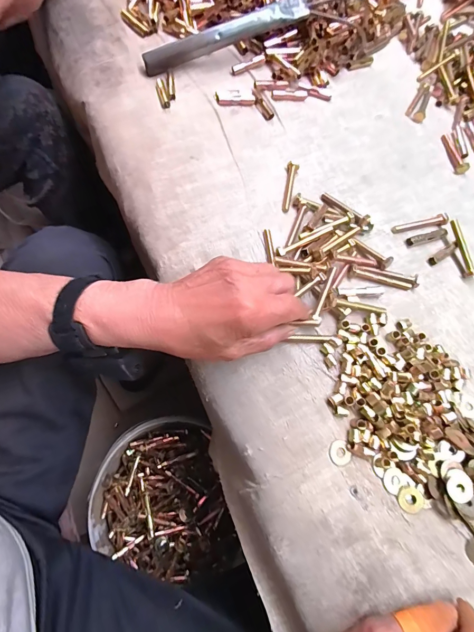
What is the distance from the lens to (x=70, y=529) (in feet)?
1.424

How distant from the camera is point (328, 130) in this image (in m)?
0.449

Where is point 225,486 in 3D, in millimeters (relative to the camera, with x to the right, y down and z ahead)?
(-13, 182, 354)

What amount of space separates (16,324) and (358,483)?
322mm

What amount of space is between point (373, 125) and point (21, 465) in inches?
23.74

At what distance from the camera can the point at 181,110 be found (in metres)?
0.433

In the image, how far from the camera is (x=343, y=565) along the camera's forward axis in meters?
0.272

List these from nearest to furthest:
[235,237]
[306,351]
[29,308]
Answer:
[29,308]
[306,351]
[235,237]

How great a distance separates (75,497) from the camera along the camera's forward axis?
2.121 feet

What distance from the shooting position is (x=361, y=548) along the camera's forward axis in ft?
0.909

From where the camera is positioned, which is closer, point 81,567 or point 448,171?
point 81,567

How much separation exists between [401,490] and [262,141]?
41.2 cm

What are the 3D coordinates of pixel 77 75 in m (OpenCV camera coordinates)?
(-0.217, -0.325, 0.444)

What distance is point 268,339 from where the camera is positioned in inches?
10.96

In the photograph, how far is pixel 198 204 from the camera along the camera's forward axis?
38.0 centimetres

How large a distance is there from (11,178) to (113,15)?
28.7 centimetres

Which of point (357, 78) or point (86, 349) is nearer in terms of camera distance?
point (86, 349)

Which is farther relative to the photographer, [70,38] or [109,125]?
[70,38]

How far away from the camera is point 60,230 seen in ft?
1.186

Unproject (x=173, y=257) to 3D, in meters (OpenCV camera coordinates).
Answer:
(-0.069, -0.063, 0.355)

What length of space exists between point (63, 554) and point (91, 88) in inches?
22.51

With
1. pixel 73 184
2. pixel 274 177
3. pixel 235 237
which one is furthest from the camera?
pixel 73 184

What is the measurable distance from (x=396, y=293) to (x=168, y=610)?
0.443m
